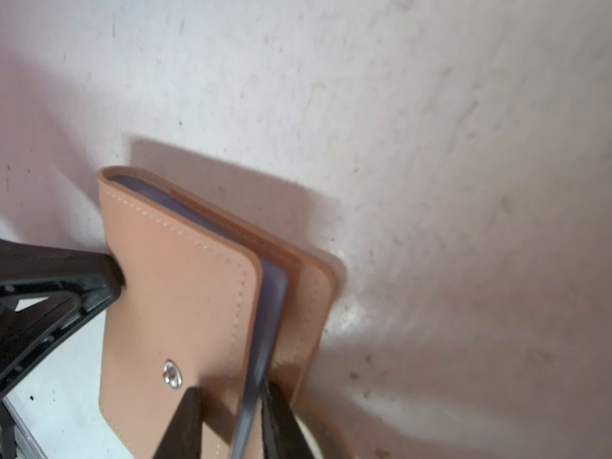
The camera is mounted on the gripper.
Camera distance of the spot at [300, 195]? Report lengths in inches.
approximately 3.3 inches
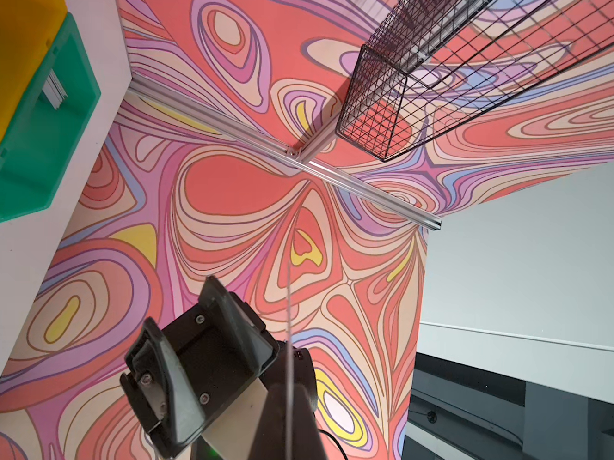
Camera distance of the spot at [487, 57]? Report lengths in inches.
approximately 19.4 inches
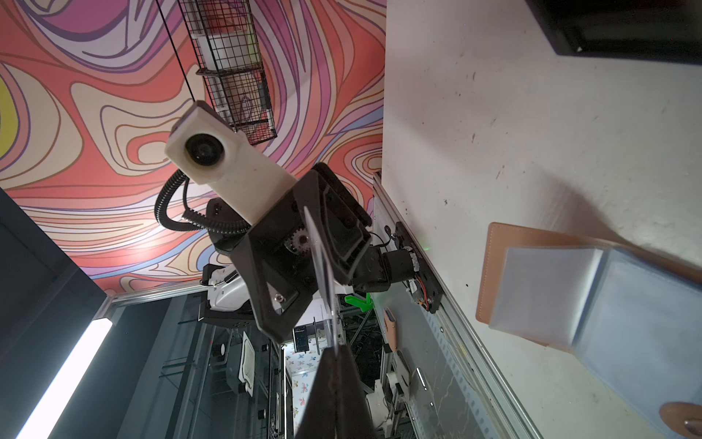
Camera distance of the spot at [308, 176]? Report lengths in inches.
approximately 6.6 inches
